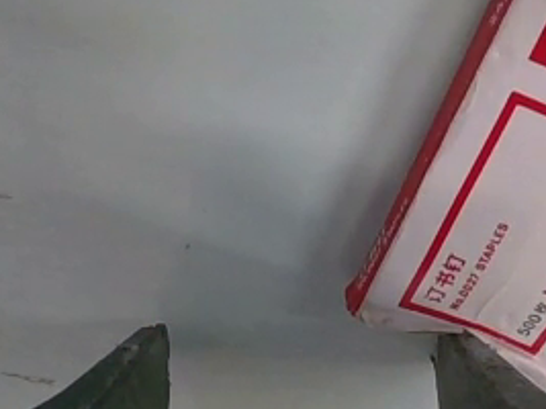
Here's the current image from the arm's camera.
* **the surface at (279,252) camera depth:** 5.5 in
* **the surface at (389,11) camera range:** 4.7 in
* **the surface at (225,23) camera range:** 4.8 in
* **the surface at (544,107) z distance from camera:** 4.5 in
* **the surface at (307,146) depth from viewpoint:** 5.2 in
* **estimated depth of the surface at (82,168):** 5.4 in
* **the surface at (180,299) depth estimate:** 5.8 in
